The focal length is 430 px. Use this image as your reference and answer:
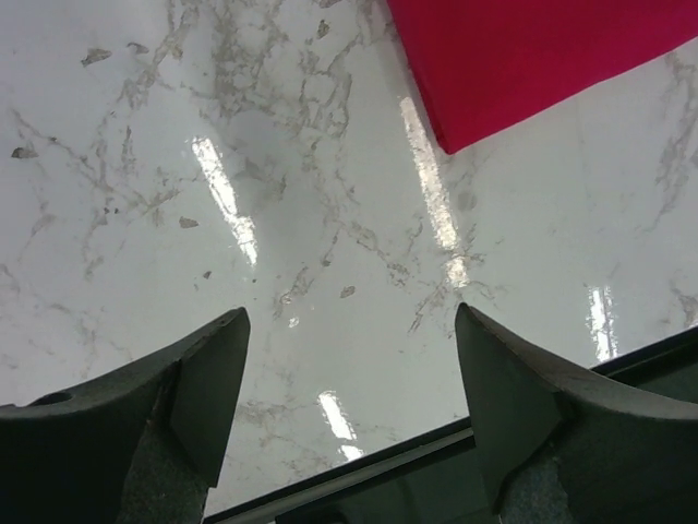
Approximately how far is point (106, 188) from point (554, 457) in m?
0.242

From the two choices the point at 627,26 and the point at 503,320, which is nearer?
the point at 627,26

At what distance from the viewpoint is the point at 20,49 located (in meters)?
0.201

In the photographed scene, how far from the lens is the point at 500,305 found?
0.297m

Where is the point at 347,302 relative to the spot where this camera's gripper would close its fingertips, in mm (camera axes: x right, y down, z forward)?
(-4, 7, 129)

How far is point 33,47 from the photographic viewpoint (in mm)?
202

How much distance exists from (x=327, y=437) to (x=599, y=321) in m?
0.220

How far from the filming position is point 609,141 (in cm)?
26.4

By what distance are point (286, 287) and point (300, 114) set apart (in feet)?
0.339

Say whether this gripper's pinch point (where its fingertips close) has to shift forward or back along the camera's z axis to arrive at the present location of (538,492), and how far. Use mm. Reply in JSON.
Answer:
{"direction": "back", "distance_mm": 67}

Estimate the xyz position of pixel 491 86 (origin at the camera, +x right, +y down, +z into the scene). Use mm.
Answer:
(71, -92, 221)

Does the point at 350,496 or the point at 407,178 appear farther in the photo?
the point at 350,496

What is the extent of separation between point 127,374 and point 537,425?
0.272ft

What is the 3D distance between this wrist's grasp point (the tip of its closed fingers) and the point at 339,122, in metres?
0.130

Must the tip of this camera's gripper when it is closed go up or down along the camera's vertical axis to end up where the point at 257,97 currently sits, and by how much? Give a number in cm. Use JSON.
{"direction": "up", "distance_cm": 10.6}

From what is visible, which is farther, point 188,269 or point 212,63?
point 188,269

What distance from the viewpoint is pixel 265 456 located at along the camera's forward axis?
0.315m

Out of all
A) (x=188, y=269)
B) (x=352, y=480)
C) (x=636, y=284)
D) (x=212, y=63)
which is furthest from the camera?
(x=352, y=480)

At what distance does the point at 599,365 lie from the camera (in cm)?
33.4

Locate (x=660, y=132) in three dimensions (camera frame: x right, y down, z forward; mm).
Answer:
(193, -83, 267)

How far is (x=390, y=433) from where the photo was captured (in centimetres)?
32.6

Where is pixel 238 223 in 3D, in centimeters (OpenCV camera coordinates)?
(-6.8, -2.3, 24.8)

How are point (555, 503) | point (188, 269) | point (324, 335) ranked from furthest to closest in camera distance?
point (324, 335)
point (188, 269)
point (555, 503)

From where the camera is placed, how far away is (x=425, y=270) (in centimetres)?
27.8

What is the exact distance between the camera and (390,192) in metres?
0.255

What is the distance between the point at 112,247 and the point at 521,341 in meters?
0.227

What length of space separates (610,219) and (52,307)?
0.355 meters
